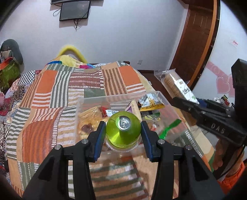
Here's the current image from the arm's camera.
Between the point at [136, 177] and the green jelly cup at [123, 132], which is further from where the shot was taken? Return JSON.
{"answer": "point at [136, 177]"}

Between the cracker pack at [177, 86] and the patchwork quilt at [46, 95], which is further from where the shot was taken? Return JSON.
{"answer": "patchwork quilt"}

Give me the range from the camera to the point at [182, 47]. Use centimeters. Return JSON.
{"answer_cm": 155.1}

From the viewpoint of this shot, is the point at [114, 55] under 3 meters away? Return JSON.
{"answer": true}

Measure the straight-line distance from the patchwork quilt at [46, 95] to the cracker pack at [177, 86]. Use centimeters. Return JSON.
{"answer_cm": 56.4}

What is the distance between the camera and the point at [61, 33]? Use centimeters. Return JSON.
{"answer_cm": 86.4}

